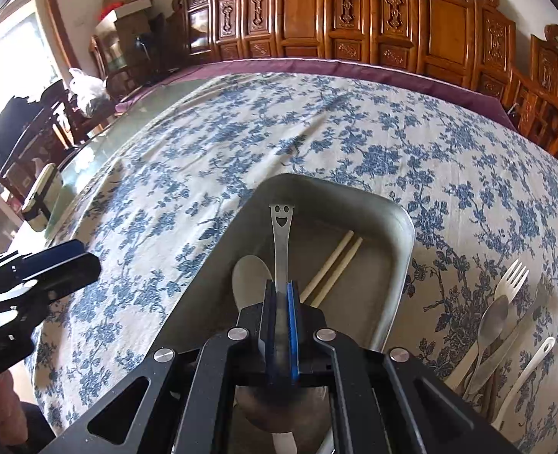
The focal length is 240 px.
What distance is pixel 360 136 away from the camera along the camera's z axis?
29.6 cm

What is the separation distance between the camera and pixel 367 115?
0.33 metres

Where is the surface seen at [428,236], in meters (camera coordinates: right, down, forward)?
(0.143, 0.009, 0.193)

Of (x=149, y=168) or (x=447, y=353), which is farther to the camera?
(x=149, y=168)

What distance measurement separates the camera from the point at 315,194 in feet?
0.63

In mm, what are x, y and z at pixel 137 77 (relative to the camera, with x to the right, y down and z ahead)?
(-962, -1015, 1147)

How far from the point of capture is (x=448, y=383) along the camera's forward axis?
115 mm

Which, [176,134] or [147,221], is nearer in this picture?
[147,221]

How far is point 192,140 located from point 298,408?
0.38 m

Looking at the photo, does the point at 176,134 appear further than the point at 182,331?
Yes

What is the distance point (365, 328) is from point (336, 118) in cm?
30.2

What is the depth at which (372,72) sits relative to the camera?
0.73 metres

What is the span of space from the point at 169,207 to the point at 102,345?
18.2 cm

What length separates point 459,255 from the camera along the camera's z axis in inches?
6.88

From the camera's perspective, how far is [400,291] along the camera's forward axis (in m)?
0.12

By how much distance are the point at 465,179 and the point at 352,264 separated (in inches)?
7.94

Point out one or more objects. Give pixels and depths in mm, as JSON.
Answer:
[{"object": "smiley-handled metal spoon", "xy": [280, 236], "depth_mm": 150}, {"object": "steel tray", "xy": [392, 240], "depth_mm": 173}]

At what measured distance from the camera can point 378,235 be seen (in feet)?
0.60
